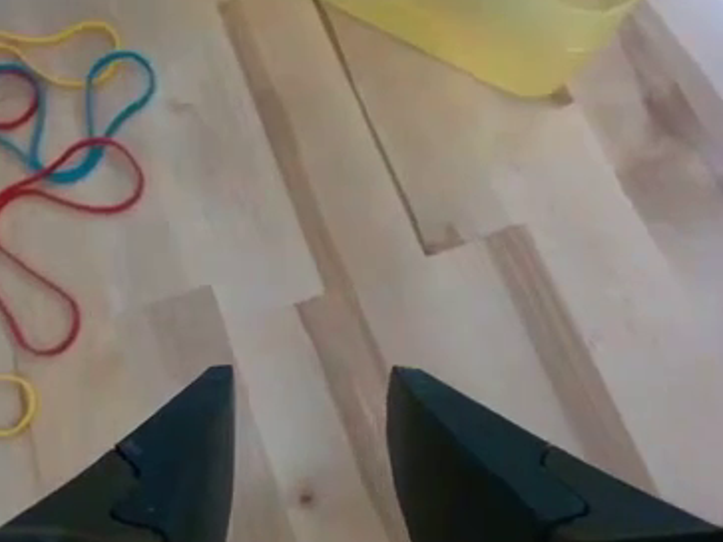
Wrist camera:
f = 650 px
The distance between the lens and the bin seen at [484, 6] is 25.6 cm.
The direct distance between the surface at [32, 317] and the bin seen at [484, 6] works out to 21.9 cm.
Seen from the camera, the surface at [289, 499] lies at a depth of 24.2 cm.
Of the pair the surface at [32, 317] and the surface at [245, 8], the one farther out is the surface at [245, 8].
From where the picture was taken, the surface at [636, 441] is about 25.6 cm away.
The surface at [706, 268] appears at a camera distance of 27.9 cm.
